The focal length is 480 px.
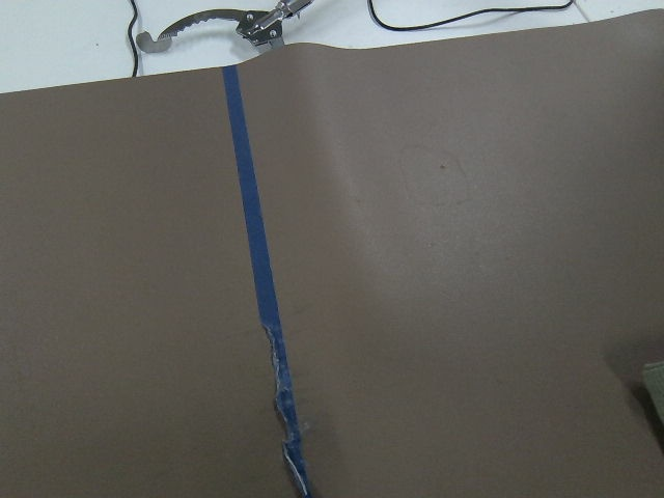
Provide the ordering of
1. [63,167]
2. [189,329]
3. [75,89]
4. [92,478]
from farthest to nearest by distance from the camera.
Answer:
[75,89]
[63,167]
[189,329]
[92,478]

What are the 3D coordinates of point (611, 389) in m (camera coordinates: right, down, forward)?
(0.136, 0.067, 0.235)

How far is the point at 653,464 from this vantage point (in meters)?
0.219

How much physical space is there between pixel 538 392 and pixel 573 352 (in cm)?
3.0

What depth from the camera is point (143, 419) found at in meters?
0.224

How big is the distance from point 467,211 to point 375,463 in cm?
15.1

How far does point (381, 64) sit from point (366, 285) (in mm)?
176

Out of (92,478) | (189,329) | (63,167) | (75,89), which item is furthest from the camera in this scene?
(75,89)

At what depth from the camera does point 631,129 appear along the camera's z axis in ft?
1.057

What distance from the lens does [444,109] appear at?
0.327 meters

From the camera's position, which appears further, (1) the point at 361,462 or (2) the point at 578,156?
(2) the point at 578,156

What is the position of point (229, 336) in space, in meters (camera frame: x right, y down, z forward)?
(-0.052, 0.043, 0.244)

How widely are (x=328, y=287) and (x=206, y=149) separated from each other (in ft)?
0.400

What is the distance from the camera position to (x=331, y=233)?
276 mm

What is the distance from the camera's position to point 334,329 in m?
0.248

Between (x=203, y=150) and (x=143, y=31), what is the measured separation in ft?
0.950

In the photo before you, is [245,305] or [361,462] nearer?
[361,462]

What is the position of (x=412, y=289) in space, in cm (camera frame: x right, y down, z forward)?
(4.3, 2.1, 26.0)

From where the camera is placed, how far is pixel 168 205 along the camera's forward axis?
0.282 metres

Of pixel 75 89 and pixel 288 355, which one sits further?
pixel 75 89

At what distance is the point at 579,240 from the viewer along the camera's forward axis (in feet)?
0.910

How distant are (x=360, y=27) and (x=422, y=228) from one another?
34.3 centimetres

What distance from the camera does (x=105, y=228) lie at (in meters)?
0.273
